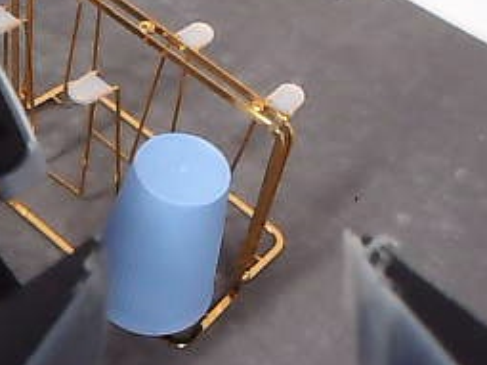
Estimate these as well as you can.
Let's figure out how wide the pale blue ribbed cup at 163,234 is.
6.8cm

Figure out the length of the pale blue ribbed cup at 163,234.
12.4cm

